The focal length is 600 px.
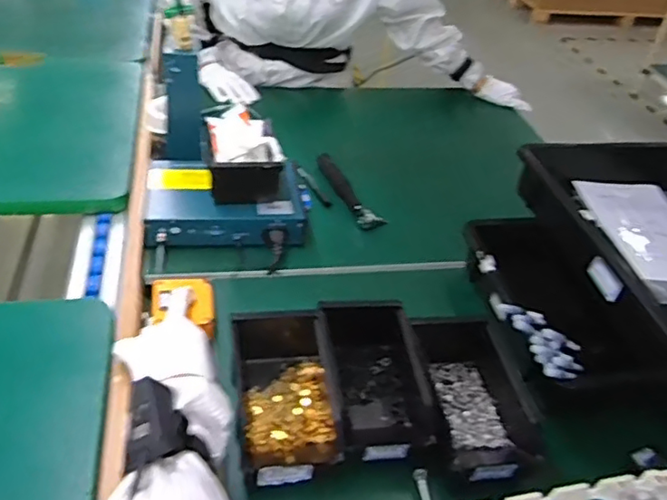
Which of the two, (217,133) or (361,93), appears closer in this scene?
(217,133)

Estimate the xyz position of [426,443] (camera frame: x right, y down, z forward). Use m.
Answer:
(0.092, 0.193, 0.628)

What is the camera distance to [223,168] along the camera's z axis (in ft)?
2.74

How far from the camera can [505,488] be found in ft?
2.15

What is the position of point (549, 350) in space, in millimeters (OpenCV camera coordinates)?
(236, 108, 683)

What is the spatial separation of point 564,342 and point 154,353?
45.6 centimetres

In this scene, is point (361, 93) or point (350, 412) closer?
point (350, 412)

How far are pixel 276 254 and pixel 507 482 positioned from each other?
1.295ft

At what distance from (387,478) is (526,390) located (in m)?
0.20

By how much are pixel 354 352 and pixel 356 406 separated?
67 mm

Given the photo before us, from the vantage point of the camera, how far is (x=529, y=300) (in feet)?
2.79

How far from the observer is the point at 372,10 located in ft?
3.96

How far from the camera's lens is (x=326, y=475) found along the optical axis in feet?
2.07

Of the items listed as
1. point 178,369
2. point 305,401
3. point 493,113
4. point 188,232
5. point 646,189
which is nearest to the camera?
point 178,369

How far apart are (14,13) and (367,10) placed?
100.4 centimetres

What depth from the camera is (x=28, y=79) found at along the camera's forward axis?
124.4 centimetres

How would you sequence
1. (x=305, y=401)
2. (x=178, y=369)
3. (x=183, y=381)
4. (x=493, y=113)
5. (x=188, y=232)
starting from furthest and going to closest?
(x=493, y=113) → (x=188, y=232) → (x=305, y=401) → (x=178, y=369) → (x=183, y=381)

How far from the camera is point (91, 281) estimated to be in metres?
0.78

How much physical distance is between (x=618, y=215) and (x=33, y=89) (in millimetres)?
1141

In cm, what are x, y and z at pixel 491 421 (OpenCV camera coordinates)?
(17.7, 19.2, 70.6)

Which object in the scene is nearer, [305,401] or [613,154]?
[305,401]

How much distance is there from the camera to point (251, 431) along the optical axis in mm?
665

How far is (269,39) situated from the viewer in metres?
1.21
